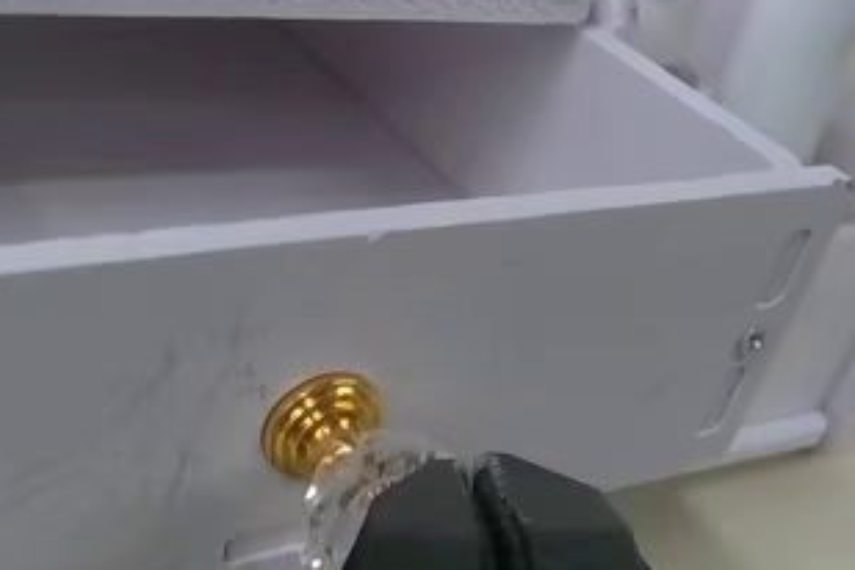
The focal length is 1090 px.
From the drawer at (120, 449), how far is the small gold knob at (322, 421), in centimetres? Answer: Best guess: 2.0 centimetres.
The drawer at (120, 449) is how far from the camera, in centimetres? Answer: I'd say 10.5 centimetres.
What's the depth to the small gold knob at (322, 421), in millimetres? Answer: The camera is 111 millimetres from the small gold knob at (322, 421).
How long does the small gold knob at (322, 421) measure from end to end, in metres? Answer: Somewhere around 0.013 metres.
